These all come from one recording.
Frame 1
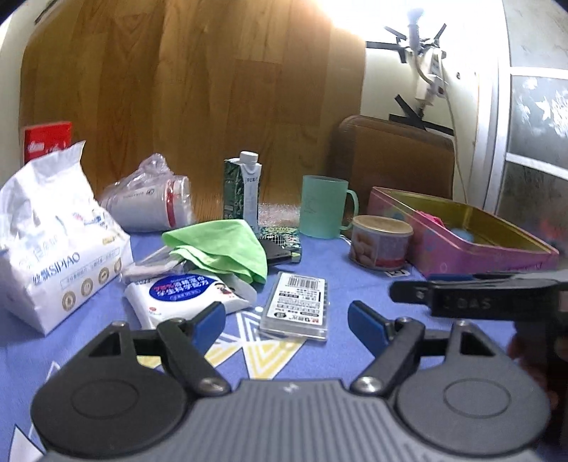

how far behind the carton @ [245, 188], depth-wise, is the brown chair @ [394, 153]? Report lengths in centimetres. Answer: 12.4
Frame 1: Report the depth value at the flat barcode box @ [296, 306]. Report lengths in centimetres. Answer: 22.3
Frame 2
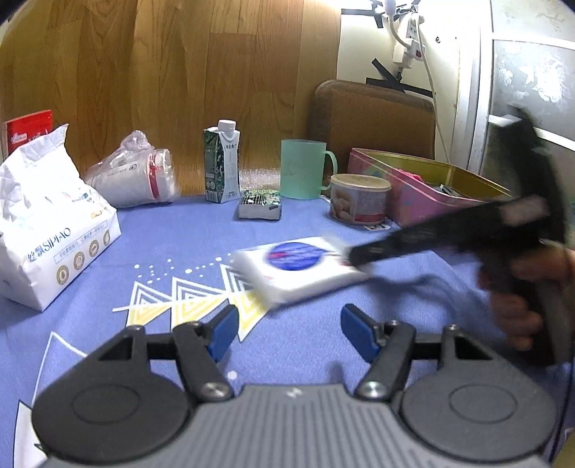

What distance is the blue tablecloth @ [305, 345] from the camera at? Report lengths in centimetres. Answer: 16.5
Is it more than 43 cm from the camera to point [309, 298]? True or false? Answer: False.
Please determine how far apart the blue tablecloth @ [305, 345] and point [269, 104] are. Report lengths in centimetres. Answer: 45.8
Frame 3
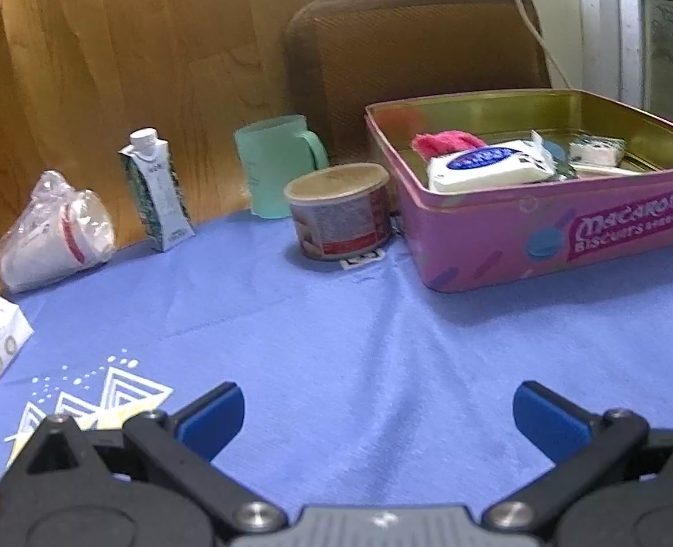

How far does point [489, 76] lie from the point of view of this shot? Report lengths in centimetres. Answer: 51.3
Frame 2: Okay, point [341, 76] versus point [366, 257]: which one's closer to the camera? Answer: point [366, 257]
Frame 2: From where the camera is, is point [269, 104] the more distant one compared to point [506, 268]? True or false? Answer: True.
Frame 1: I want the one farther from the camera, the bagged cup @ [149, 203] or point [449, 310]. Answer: bagged cup @ [149, 203]
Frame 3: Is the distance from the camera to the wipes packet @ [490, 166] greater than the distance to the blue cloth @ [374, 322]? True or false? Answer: True.
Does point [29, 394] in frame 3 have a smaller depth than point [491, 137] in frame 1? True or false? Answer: True.
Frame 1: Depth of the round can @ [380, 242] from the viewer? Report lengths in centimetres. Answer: 31.7
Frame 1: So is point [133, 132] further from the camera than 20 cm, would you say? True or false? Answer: True.
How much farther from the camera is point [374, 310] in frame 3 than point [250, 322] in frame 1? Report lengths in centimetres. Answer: 6.4
